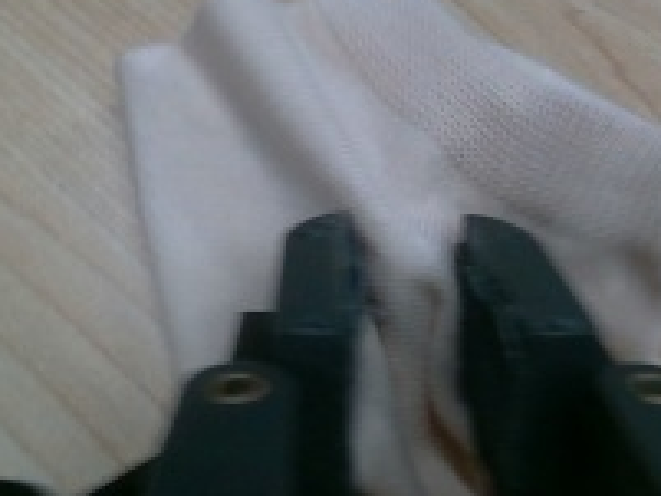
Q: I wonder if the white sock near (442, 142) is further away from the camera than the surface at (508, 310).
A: Yes
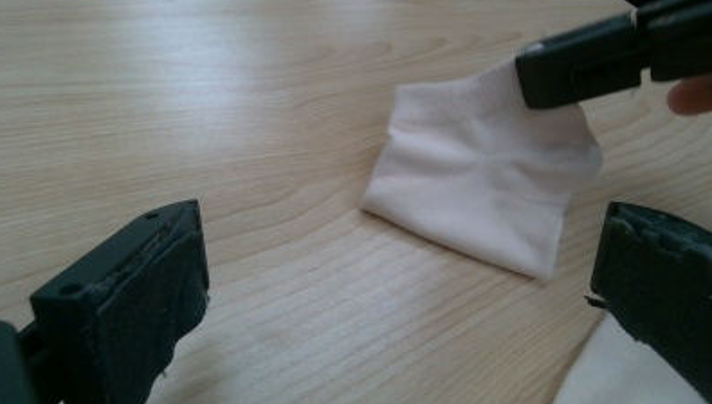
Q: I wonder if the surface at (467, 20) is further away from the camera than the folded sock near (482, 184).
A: Yes
